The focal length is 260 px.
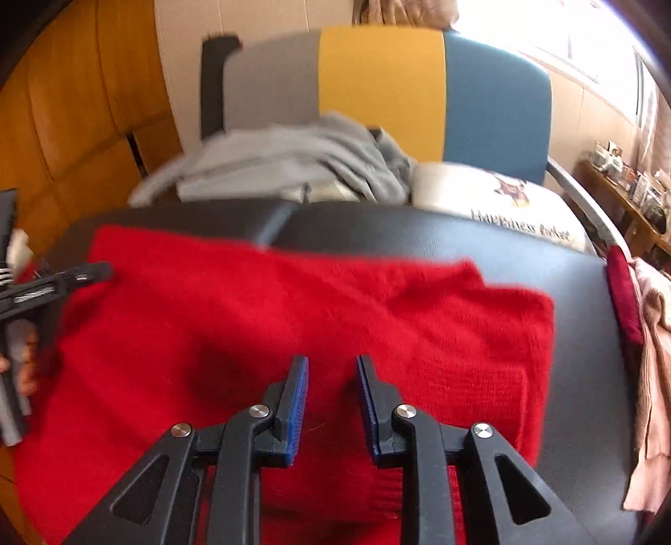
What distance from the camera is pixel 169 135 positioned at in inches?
39.02

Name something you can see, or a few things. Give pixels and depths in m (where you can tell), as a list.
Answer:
- black desk (587, 336)
- red knit (293, 327): 0.146 m
- white cushion (503, 201): 0.450 m

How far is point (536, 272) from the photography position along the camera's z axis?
21.7 cm

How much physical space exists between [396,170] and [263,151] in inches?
13.86

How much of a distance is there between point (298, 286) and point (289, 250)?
0.356 ft

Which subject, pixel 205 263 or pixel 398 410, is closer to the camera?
pixel 398 410

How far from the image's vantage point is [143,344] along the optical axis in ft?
0.446

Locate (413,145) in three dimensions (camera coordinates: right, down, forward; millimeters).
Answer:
(245, -436, 648)

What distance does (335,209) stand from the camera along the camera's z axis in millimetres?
308

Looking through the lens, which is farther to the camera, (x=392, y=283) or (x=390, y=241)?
(x=390, y=241)

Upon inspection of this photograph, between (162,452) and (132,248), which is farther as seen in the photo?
(132,248)

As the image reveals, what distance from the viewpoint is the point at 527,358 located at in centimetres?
12.4

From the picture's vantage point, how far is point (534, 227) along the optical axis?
1.384ft

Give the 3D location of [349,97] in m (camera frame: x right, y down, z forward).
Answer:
(0.055, -0.580, 0.605)

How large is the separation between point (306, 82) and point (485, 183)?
603 mm

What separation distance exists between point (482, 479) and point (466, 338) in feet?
0.371

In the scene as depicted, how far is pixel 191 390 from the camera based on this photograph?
0.423ft

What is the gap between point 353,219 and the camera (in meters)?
0.291
